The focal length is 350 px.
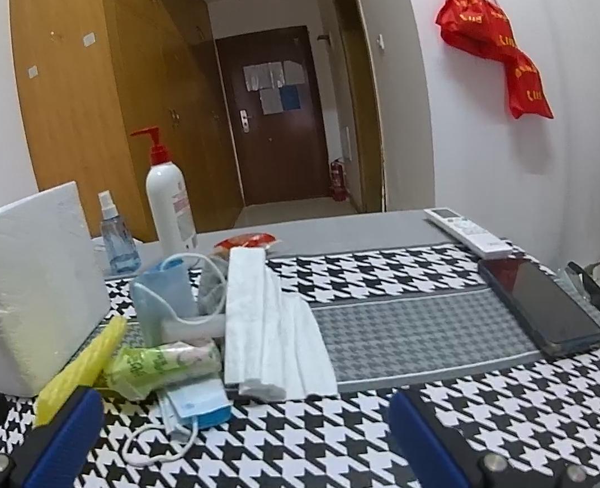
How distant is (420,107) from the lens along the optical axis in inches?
51.89

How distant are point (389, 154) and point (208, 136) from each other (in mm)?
1573

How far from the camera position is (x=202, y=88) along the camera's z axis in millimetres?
2729

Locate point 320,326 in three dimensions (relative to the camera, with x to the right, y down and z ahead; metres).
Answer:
(0.019, 0.072, 0.295)

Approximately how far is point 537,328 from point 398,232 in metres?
0.29

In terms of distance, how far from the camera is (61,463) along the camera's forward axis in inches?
2.32

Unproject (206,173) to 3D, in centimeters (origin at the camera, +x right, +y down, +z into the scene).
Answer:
(-72.4, -57.2, 260.6)

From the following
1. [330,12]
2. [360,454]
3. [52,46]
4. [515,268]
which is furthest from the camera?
[330,12]

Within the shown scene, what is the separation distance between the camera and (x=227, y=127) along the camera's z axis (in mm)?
3607

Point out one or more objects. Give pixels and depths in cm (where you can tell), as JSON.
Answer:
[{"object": "small spray bottle", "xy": [117, 237], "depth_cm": 45.9}, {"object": "blue face mask", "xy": [195, 406], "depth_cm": 19.0}, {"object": "dark phone", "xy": [544, 304]}, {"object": "remote", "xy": [468, 231], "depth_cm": 42.6}]

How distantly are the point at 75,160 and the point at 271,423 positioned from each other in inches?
65.29

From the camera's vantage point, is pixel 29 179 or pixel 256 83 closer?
pixel 29 179

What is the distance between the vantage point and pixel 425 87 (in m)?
1.22

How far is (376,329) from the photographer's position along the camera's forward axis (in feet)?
0.92

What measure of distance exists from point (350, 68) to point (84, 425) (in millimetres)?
2924

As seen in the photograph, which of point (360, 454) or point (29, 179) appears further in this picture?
point (29, 179)

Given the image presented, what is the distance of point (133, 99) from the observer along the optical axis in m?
1.42

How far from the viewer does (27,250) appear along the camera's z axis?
9.06 inches
